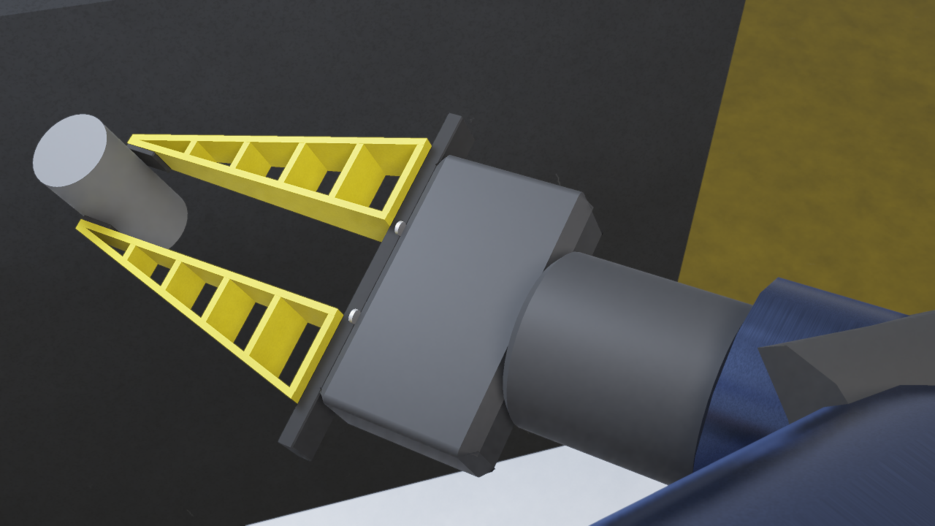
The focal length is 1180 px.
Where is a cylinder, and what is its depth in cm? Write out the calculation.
Location: (108, 181)
Edge pixels: (47, 130), (173, 243)
Size in pixels = √((173 − 47)² + (243 − 130)²) = 169 px
Actual size ≈ 6.5 cm
Depth = focal length × actual size ÷ size in pixels = 1180 × 6.5 ÷ 169 = 45.4 cm
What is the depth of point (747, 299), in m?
1.99
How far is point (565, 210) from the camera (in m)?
0.38
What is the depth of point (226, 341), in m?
0.40
